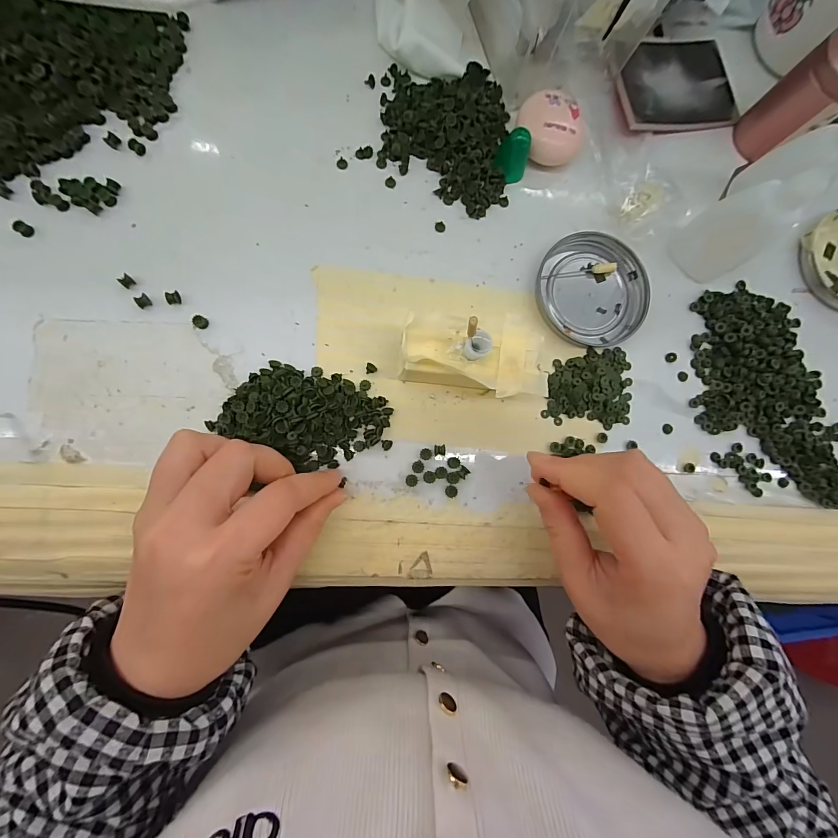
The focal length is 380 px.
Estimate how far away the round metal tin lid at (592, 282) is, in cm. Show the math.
Opposite edges: (592, 231), (592, 347)
Actual size ≈ 8.1 cm
Size in the image = 347 - 231 = 116 px
Depth = focal length * actual size / size in the image = 380 * 8.1 / 116 = 26.5 cm
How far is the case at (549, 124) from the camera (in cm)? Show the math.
Opposite edges: (550, 89), (550, 168)
Actual size ≈ 5.4 cm
Size in the image = 168 - 89 = 79 px
Depth = focal length * actual size / size in the image = 380 * 5.4 / 79 = 26.0 cm
